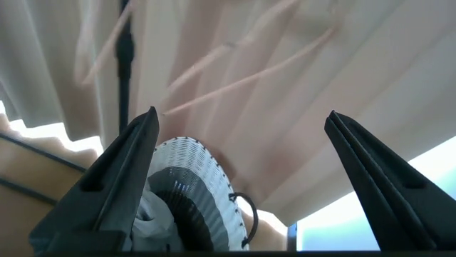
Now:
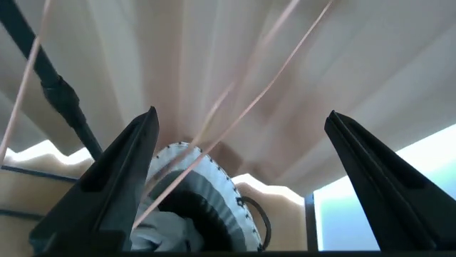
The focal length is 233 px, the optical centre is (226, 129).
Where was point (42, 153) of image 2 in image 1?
[48, 136]
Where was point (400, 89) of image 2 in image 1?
[379, 115]
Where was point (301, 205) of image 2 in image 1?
[284, 235]
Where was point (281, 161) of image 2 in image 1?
[272, 181]
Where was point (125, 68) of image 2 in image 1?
[157, 61]
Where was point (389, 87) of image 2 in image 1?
[371, 112]
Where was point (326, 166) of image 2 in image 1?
[313, 192]
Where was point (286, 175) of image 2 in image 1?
[274, 199]
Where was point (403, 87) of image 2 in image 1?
[382, 114]
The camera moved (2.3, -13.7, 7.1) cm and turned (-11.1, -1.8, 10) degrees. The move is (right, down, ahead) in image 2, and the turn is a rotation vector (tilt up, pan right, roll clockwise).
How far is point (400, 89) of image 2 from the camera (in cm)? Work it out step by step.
In image 1: (379, 115)
Lens distortion: small
Without the rotation = (379, 115) rotated by (11.1, 1.8, -10) degrees = (387, 39)
Parallax in y = 39 − 89 = -50 px
Pixels from centre = 39 − 129 = -90 px
Depth = (focal length × move down − pixels from centre × move ahead) ÷ parallax = (233 × (-13.7) − (-90) × 7.1) ÷ (-50) = (-3192.1 − (-639)) ÷ (-50) = -2553.1 ÷ (-50) = 51.1 cm
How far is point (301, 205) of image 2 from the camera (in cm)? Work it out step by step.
In image 1: (284, 235)
Lens distortion: small
Without the rotation = (284, 235) rotated by (11.1, 1.8, -10) degrees = (301, 174)
Parallax in y = 174 − 205 = -31 px
Pixels from centre = 174 − 129 = 45 px
Depth = (focal length × move down − pixels from centre × move ahead) ÷ parallax = (233 × (-13.7) − 45 × 7.1) ÷ (-31) = (-3192.1 − 319.5) ÷ (-31) = -3511.6 ÷ (-31) = 113.3 cm
